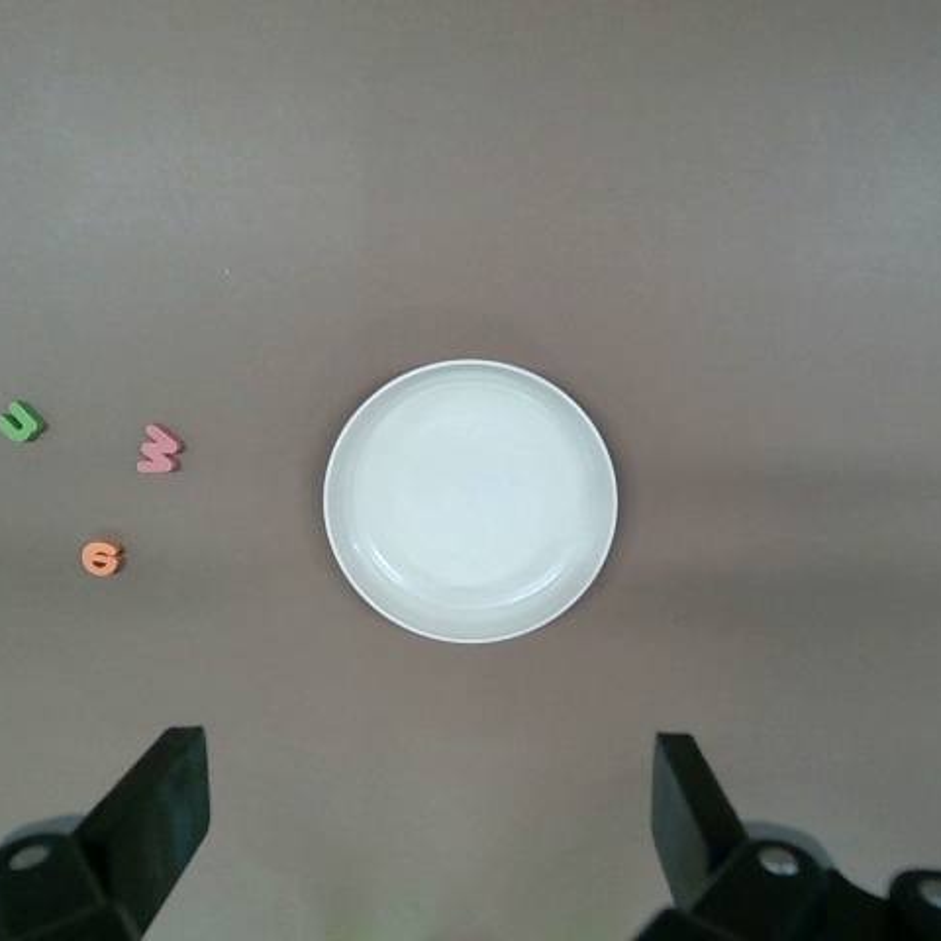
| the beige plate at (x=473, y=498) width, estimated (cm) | 19.9 |
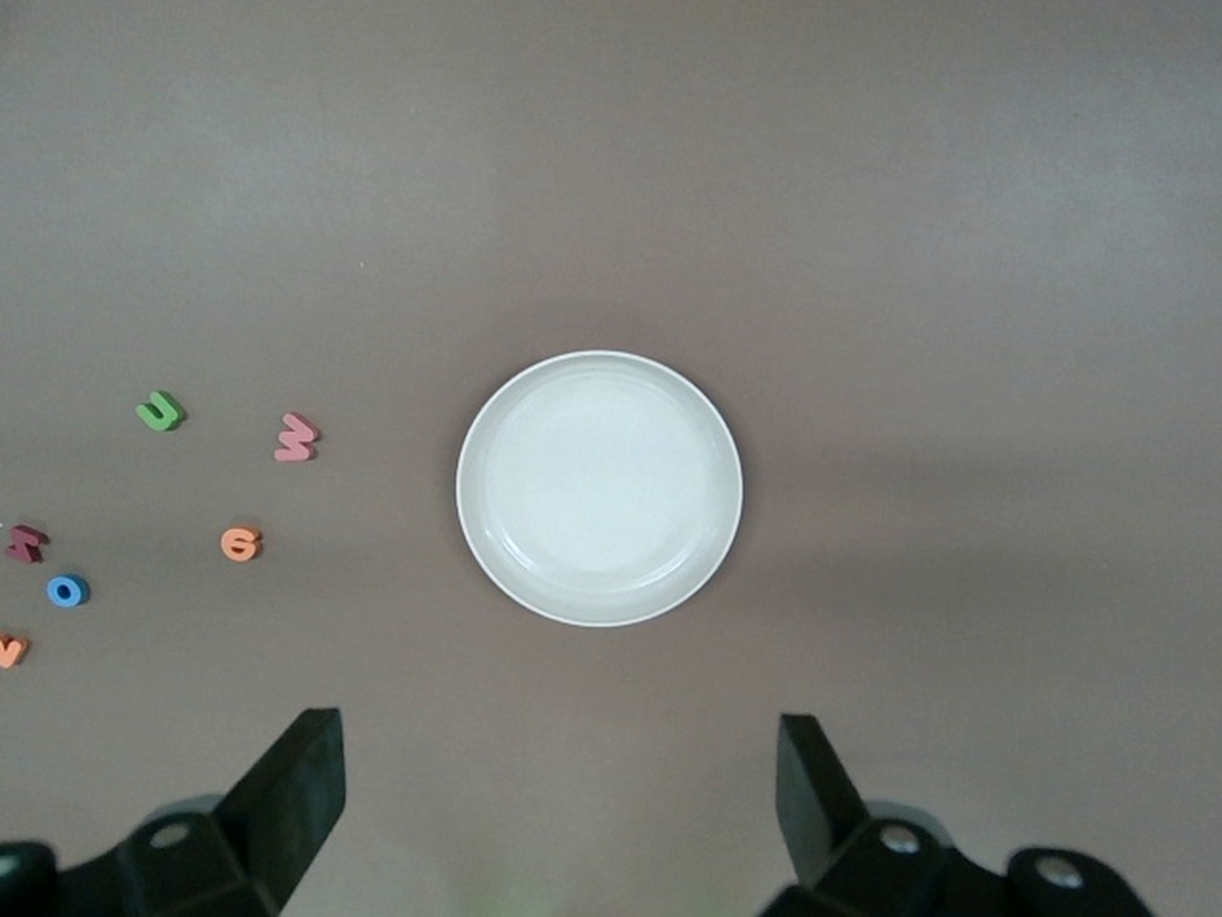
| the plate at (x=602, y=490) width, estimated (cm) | 19.9 |
